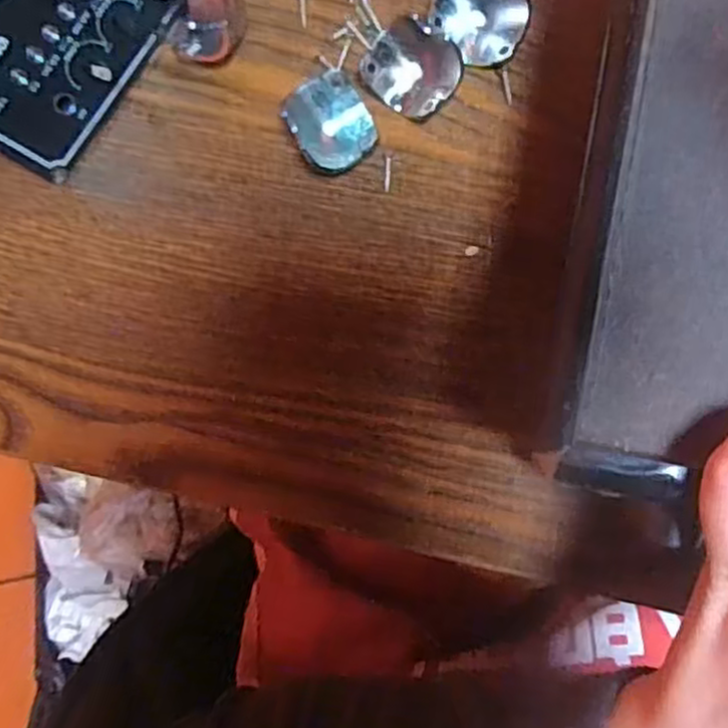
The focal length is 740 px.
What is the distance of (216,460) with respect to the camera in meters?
0.294

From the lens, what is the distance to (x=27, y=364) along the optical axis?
31.4cm

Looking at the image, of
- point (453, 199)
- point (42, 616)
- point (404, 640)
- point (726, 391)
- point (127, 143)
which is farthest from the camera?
point (42, 616)

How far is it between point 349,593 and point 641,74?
1.040 feet

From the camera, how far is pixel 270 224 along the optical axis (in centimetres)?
29.5

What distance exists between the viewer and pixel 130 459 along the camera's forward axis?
0.987ft

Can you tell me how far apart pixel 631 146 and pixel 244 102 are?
17.8cm

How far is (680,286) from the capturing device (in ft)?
0.549

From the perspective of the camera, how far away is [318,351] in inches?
11.26

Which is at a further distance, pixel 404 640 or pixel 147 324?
pixel 404 640

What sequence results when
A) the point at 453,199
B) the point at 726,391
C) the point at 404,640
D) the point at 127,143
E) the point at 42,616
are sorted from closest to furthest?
the point at 726,391, the point at 453,199, the point at 127,143, the point at 404,640, the point at 42,616

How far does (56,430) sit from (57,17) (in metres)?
0.152

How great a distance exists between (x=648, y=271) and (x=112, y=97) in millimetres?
234

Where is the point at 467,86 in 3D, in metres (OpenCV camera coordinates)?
(0.042, -0.107, 0.280)

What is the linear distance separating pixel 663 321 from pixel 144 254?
0.212m

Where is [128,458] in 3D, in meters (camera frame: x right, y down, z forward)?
(-0.087, 0.036, 0.301)

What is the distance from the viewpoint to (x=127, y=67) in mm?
309

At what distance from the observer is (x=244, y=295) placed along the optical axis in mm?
295

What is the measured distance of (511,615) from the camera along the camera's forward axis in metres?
0.383

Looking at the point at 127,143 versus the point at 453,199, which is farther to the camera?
the point at 127,143

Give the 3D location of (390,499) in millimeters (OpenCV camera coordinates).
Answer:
(12, 49, 271)

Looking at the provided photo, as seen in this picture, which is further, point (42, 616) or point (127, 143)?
point (42, 616)

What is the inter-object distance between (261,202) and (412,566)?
0.213 meters
